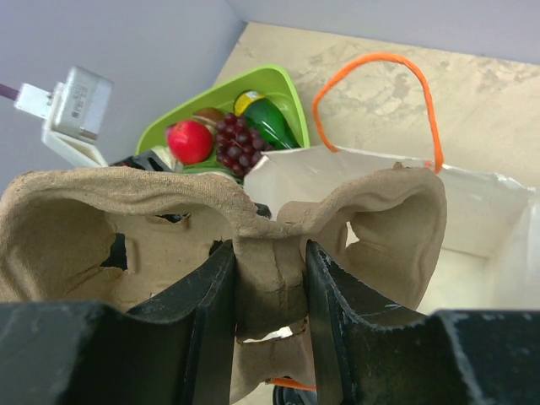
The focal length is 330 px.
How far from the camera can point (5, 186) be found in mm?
546

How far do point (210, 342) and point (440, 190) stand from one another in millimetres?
130

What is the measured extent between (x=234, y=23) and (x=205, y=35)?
9.1cm

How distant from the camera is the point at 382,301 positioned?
0.261 ft

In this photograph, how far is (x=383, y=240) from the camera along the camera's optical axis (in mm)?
192

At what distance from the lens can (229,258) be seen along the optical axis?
11.9 centimetres

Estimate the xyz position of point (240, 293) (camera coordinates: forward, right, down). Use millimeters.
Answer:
(128, -14, 33)

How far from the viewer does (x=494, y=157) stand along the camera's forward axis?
45.3 cm

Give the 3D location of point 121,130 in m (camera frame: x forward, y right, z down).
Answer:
(0.662, -0.312, -0.155)

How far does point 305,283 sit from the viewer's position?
5.22 inches

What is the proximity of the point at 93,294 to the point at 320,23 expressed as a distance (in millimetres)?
642

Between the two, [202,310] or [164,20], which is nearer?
[202,310]

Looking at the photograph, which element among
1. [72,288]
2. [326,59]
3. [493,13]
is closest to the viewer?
[72,288]

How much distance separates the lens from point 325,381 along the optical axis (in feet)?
0.321

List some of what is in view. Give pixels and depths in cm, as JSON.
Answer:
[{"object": "cardboard carrier", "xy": [380, 223], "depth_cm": 18.7}]

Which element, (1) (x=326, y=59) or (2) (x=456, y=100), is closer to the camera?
(2) (x=456, y=100)

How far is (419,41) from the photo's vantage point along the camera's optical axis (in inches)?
21.24

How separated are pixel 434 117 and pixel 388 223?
383mm
